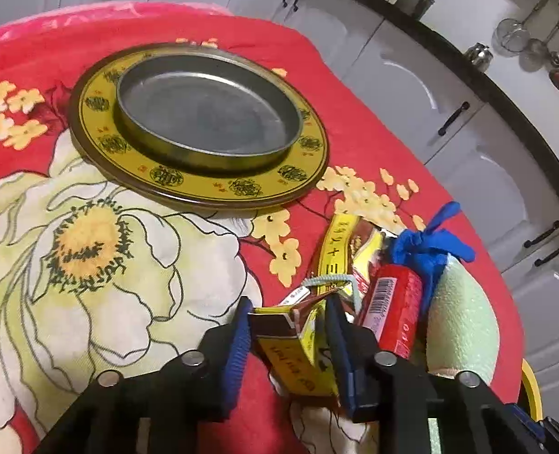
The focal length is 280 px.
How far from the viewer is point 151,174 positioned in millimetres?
135

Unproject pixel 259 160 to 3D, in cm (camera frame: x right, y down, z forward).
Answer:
(-1.2, -4.0, 16.5)

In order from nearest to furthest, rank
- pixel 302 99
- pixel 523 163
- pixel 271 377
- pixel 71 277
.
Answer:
pixel 71 277 < pixel 271 377 < pixel 302 99 < pixel 523 163

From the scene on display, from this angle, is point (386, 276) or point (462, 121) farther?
point (462, 121)

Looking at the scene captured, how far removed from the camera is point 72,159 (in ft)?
0.386

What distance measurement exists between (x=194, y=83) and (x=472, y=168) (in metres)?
0.715

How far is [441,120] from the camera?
2.114 ft

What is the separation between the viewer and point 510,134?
0.505m

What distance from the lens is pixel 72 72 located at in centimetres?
14.9

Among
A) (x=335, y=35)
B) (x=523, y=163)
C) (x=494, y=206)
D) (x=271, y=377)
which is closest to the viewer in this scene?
(x=271, y=377)

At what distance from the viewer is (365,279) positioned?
0.519 feet

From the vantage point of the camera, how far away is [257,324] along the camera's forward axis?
0.104 meters

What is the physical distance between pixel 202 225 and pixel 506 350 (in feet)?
1.061

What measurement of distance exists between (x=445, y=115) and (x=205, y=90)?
2.263 ft

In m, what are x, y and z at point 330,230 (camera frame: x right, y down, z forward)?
(0.030, 0.002, 0.166)

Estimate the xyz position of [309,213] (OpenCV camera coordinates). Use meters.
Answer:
(0.019, -0.008, 0.180)

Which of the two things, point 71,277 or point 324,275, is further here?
point 324,275

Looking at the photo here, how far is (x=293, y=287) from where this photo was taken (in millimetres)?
144

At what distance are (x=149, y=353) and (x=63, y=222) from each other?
0.223ft

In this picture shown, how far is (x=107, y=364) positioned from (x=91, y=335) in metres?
0.012

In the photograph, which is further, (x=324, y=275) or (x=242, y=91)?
(x=242, y=91)

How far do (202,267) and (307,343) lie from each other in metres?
0.058

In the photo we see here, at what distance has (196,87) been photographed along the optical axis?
0.205 metres
